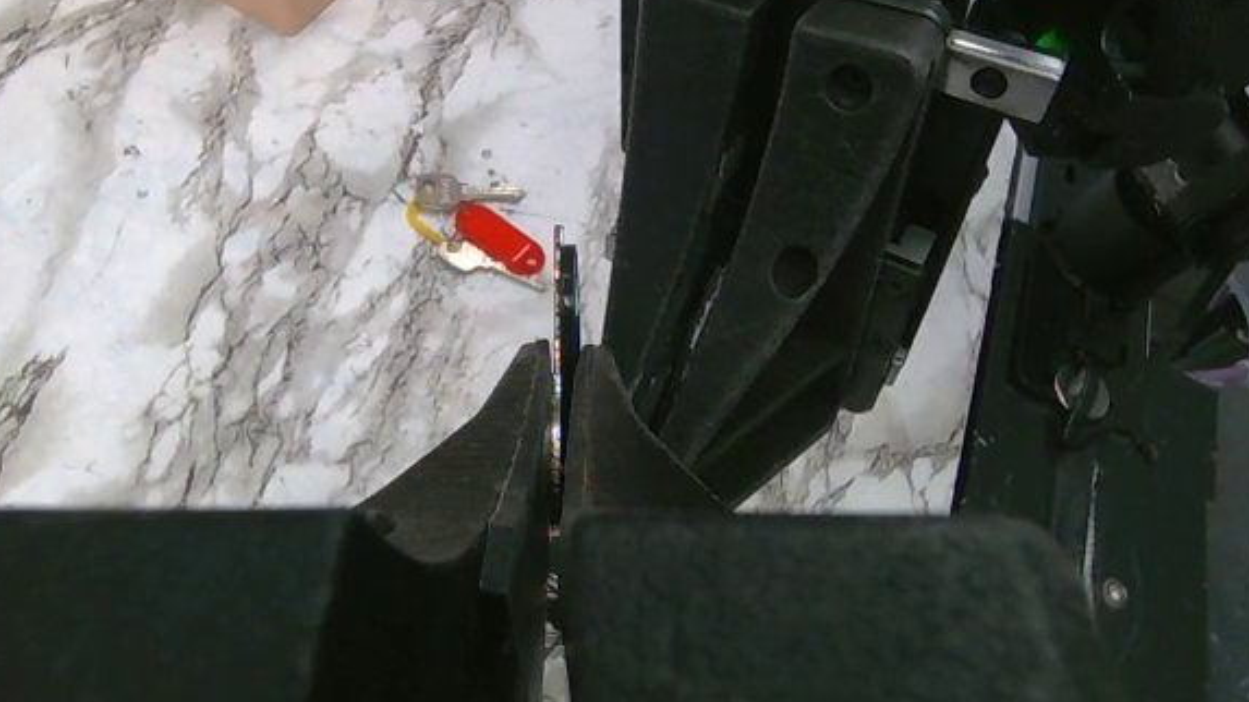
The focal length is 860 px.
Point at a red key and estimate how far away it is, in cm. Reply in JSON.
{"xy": [480, 225], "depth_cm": 41.1}
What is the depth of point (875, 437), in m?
0.402
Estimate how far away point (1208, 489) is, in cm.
42.3
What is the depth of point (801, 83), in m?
0.138
